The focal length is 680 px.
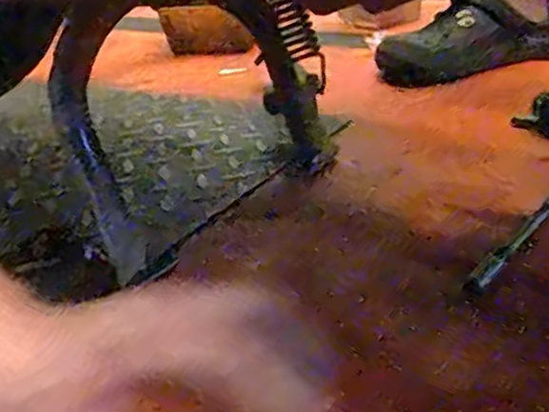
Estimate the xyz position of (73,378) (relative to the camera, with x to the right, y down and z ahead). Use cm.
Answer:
(-7.0, 6.1, 24.2)

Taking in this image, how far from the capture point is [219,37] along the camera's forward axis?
98.2 cm

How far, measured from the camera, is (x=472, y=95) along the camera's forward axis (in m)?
0.719

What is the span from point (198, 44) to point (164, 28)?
0.189ft

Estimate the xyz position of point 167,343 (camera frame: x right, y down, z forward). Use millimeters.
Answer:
(-37, 49, 241)

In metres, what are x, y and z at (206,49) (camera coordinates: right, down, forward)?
(-0.096, -0.228, 1.006)

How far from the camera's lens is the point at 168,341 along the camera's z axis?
24.1 centimetres

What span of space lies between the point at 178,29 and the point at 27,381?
2.737 ft

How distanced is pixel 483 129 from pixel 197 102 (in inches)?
12.88

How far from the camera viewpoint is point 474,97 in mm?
710

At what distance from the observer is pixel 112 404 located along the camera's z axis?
0.780ft

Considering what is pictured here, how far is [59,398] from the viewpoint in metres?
0.241

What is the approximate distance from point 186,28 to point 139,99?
24.3 centimetres

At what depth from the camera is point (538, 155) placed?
576mm

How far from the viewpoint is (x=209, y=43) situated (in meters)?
1.000

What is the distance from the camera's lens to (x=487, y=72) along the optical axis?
0.778 meters
